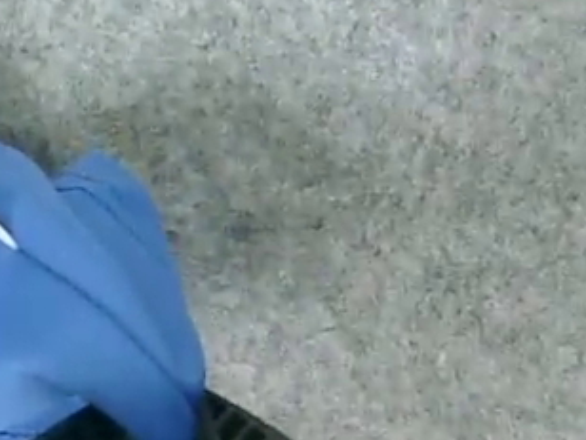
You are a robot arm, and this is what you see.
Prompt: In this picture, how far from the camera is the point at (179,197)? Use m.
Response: 0.208 meters

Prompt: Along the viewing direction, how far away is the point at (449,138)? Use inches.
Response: 8.8 inches

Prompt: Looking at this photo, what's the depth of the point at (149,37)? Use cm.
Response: 20.4 centimeters

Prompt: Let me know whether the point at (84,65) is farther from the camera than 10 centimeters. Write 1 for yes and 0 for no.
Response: 1

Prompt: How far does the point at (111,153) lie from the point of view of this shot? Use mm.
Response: 204 millimeters

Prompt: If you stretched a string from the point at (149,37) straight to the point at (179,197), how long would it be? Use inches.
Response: 1.5 inches

